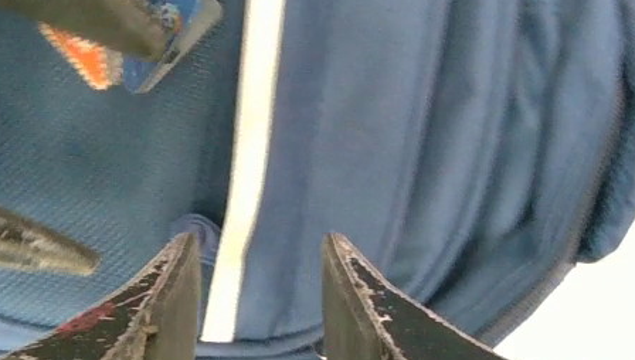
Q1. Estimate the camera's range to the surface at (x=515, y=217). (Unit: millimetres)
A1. The surface at (x=515, y=217) sits about 219 millimetres away.

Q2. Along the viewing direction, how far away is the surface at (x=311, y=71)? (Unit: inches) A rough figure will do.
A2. About 7 inches from the camera.

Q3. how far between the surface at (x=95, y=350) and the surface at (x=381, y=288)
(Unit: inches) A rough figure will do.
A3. Just about 2 inches.

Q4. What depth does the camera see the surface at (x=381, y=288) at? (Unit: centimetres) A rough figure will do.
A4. Roughly 11 centimetres from the viewpoint.

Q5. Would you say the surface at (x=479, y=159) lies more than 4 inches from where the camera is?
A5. Yep

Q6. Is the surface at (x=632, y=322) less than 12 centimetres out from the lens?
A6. Nope

